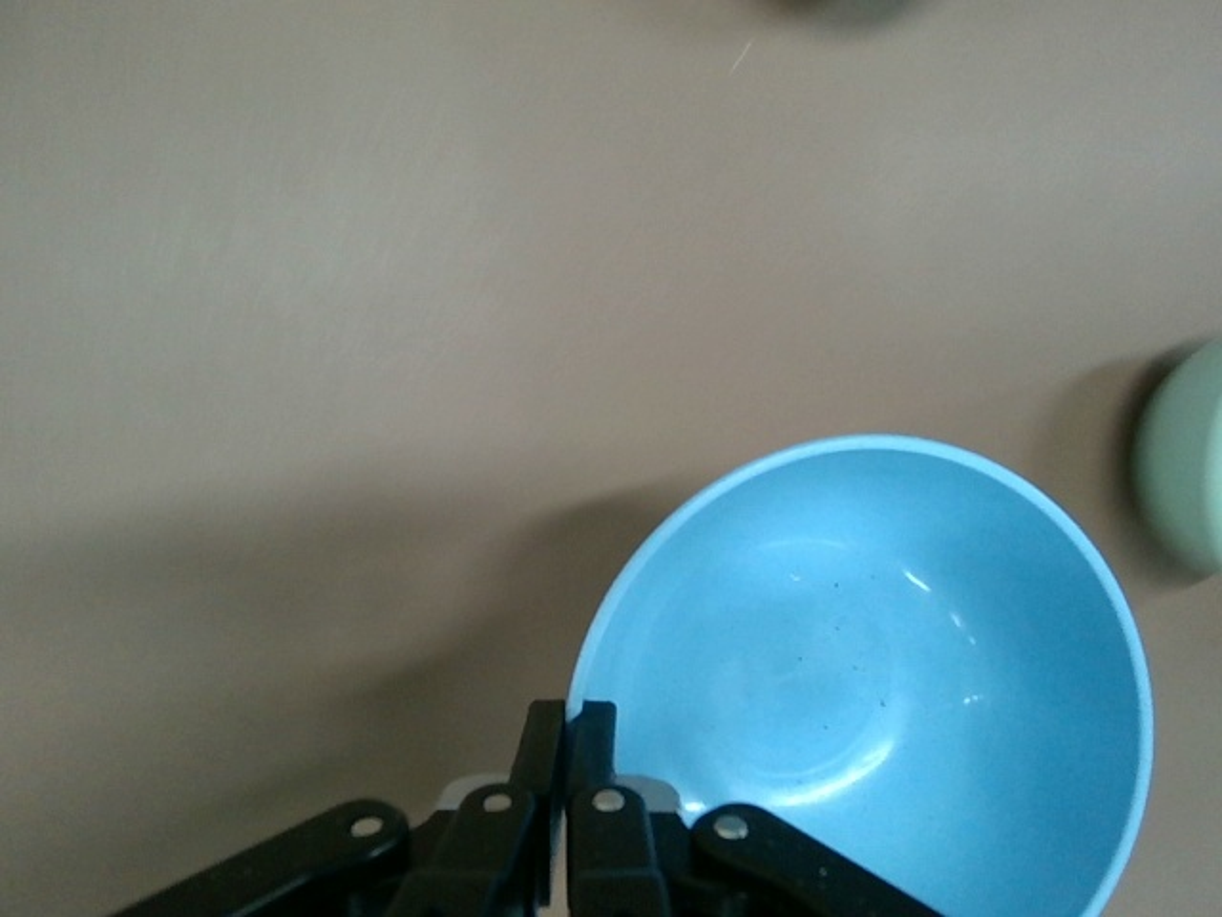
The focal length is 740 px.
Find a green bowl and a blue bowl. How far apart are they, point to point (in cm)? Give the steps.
Green bowl: at (1177, 463), depth ≈ 33.9 cm
Blue bowl: at (871, 640), depth ≈ 19.2 cm
Offset across the image ≈ 19.9 cm
Depth offset = 33.9 − 19.2 = 14.7 cm
Distance = √(offset across the image² + depth offset²) = √(19.9² + 14.7²) = 24.7 cm
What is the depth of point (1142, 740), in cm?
15.2
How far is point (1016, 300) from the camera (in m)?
0.339
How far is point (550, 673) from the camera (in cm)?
27.3
